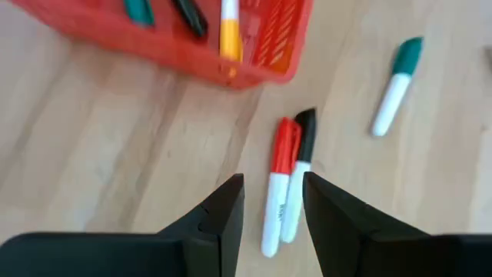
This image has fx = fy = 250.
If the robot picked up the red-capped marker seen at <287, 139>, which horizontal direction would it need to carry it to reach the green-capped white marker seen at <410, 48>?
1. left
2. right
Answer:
2. right
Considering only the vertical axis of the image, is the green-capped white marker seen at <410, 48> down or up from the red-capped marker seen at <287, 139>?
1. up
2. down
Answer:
1. up
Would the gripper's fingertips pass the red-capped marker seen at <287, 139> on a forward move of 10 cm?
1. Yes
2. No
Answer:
1. Yes
